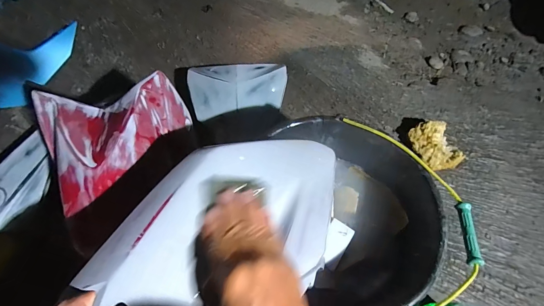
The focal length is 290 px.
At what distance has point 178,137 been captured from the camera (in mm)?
524

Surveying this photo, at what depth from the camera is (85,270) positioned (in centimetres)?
29.1

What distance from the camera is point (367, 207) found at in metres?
0.47

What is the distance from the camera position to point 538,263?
0.54 meters

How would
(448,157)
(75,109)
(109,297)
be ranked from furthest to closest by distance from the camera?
(448,157)
(75,109)
(109,297)

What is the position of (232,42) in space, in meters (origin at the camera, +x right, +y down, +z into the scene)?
(-0.113, -0.319, 0.841)

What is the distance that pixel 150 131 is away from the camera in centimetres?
46.6

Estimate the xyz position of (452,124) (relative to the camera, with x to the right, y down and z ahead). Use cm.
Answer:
(43.5, -6.9, 70.3)

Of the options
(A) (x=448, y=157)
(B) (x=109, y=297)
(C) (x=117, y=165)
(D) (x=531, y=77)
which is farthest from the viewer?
(D) (x=531, y=77)

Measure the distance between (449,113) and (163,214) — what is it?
0.70 m

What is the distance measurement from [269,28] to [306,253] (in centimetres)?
72.2

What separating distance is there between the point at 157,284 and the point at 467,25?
1.12m

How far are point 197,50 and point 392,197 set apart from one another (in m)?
0.65

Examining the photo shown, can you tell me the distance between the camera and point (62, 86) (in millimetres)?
748

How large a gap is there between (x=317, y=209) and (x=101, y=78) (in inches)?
27.47

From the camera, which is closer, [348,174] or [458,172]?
[348,174]

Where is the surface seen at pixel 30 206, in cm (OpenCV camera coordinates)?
(-46.1, 10.2, 55.7)

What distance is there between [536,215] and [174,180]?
0.70 m

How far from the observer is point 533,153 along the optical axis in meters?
0.66

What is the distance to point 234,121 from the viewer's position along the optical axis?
0.64m

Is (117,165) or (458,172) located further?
(458,172)

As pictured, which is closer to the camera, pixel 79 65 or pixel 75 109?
pixel 75 109

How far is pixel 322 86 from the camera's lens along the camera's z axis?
75.3 cm
